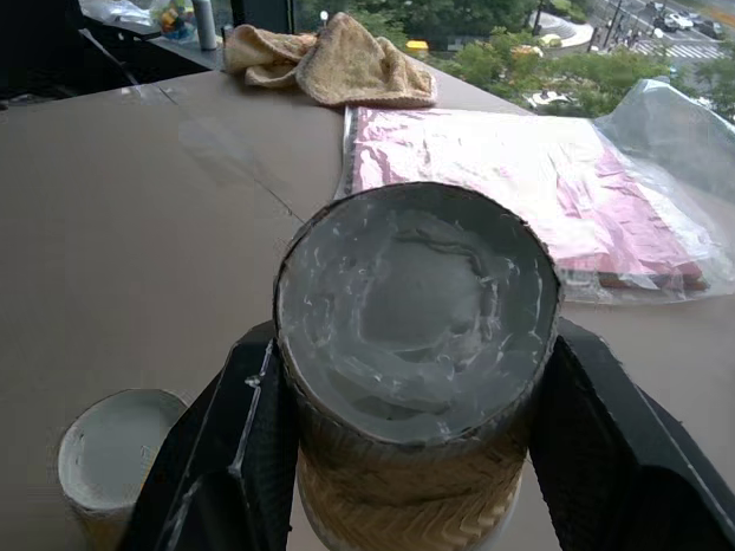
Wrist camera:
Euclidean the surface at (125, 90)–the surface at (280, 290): 59.7 centimeters
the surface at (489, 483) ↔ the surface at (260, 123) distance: 48.7 centimeters
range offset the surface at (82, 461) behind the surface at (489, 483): 8.0 centimeters
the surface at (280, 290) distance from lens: 7.7 centimeters
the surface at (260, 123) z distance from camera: 50.1 centimeters
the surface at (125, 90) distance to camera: 55.6 centimeters
